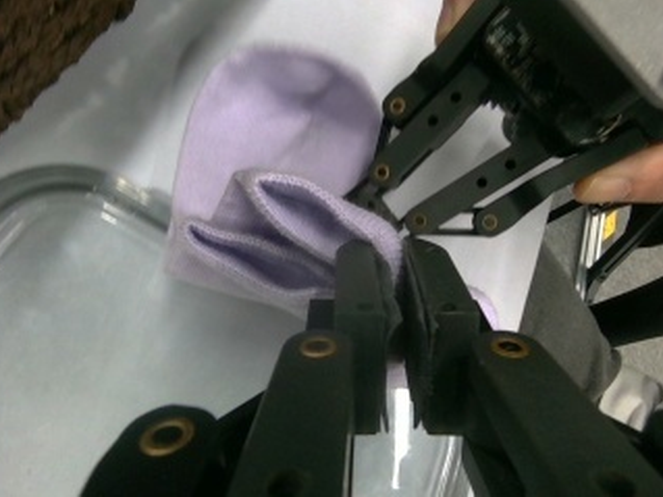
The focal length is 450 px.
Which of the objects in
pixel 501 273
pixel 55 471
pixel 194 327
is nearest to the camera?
pixel 55 471

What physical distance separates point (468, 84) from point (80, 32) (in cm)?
12.8

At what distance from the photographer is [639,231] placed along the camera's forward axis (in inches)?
43.37

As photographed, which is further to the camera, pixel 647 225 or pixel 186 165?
pixel 647 225

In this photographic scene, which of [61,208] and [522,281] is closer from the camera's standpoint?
[61,208]

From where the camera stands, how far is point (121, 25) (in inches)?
6.75

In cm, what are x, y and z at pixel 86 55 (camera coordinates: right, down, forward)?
(-8.8, -6.9, 16.3)

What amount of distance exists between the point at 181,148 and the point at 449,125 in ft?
0.304

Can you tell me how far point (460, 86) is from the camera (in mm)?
140

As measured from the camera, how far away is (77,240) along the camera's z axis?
0.147 metres

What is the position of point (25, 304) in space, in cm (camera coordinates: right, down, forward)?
(-9.2, 1.7, 13.7)

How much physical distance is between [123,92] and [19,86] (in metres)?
0.034

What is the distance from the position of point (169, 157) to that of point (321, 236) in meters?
0.095

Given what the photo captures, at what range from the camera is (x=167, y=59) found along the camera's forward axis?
0.176 m

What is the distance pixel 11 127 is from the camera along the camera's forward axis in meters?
0.147

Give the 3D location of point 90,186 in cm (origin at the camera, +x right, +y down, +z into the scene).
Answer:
(-8.0, -2.1, 15.2)

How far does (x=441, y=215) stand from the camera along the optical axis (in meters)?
0.149

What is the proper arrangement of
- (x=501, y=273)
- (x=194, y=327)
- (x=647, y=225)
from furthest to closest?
(x=647, y=225) > (x=501, y=273) > (x=194, y=327)

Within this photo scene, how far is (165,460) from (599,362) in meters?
0.360

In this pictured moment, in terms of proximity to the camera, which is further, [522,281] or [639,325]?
[639,325]

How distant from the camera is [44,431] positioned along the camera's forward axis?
0.434 ft

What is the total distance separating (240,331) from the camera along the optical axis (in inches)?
6.44

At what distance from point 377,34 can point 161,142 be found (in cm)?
12.7
